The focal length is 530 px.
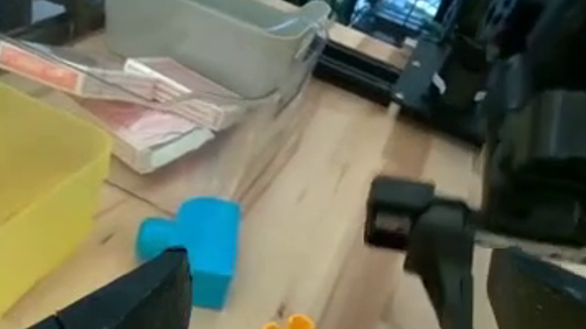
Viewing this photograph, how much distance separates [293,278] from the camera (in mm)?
349

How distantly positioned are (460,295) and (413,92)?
0.354 meters

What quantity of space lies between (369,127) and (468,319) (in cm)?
30.6

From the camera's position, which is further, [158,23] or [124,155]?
[158,23]

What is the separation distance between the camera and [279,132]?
0.488m

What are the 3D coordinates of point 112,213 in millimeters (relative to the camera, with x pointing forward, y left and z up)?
(354, 119, -32)

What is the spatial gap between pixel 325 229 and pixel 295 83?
0.178 metres

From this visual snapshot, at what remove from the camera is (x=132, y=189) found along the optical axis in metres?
0.374

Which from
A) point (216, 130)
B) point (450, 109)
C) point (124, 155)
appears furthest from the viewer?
point (450, 109)

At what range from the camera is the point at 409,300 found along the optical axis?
1.183 ft

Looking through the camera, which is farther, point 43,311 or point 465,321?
point 43,311

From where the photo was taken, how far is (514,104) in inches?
11.92

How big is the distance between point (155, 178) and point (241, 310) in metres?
0.125

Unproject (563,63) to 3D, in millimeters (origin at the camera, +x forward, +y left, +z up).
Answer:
(279, -143, 53)

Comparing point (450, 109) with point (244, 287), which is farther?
point (450, 109)

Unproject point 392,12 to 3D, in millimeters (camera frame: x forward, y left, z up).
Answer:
(2889, -538, 819)

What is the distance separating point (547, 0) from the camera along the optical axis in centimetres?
32.1

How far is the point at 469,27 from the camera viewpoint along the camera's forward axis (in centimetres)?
51.9

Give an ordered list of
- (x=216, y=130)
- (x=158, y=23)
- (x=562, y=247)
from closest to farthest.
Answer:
1. (x=562, y=247)
2. (x=216, y=130)
3. (x=158, y=23)

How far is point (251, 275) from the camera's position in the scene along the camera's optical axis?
342mm

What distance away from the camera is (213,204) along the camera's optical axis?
1.108 ft

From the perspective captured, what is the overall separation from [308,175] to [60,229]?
0.213 m

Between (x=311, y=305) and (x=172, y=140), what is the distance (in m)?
0.158
